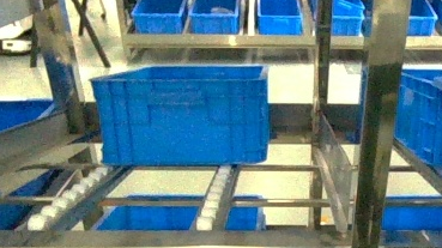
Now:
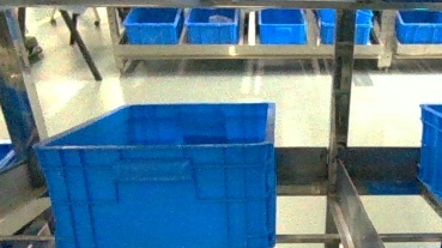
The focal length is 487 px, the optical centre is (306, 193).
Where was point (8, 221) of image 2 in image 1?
[56, 154]
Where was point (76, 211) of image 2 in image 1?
[119, 129]
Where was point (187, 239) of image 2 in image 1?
[200, 152]
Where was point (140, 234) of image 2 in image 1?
[166, 148]
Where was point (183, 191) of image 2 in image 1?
[199, 114]
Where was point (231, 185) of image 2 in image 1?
[234, 110]
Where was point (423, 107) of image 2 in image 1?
hidden
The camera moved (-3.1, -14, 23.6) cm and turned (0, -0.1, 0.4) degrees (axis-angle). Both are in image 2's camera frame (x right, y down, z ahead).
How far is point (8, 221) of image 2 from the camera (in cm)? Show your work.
Match in image 1: (56, 154)
Lens distortion: small
With the camera's turn undone = (56, 154) rotated by (0, 0.1, -0.4) degrees = (57, 156)
Parallax in y = 156 - 221 = -65 px
Pixels from centre = 156 - 193 = -37 px
Depth = (focal length · move down - pixels from centre · move ahead) / parallax = (487 · (-14) - (-37) · 23.6) / (-65) = (-6818 - (-873.2)) / (-65) = -5944.8 / (-65) = 91.5 cm
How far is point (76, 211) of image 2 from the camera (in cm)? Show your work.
Match in image 1: (119, 129)
Lens distortion: small
With the camera's turn undone = (119, 129) rotated by (0, 0.1, -0.4) degrees = (120, 130)
Parallax in y = 130 - 211 = -81 px
Pixels from centre = 130 - 193 = -63 px
Depth = (focal length · move down - pixels from centre · move ahead) / parallax = (487 · (-14) - (-63) · 23.6) / (-81) = (-6818 - (-1486.8)) / (-81) = -5331.2 / (-81) = 65.8 cm
